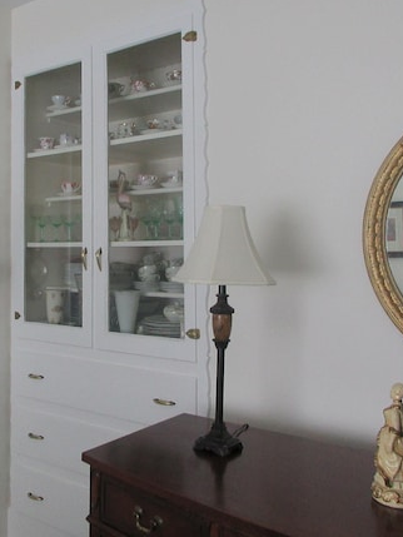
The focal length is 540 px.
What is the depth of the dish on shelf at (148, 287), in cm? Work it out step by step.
Edges: (135, 287), (159, 285)
Actual size ≈ 9.7 cm
Apparent size = √((159 - 135)² + (287 - 285)²) = 24 px
Distance from the camera = focal length × actual size / apparent size = 540 × 9.7 / 24 = 218.2 cm
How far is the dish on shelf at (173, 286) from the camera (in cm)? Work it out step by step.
Edges: (160, 285), (184, 288)
Actual size ≈ 9.1 cm
Apparent size = √((184 - 160)² + (288 - 285)²) = 24 px
Distance from the camera = focal length × actual size / apparent size = 540 × 9.1 / 24 = 204.8 cm
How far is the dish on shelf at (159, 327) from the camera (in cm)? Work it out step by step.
Edges: (137, 324), (181, 328)
Actual size ≈ 17.0 cm
Apparent size = √((181 - 137)² + (328 - 324)²) = 44 px
Distance from the camera = focal length × actual size / apparent size = 540 × 17.0 / 44 = 208.6 cm
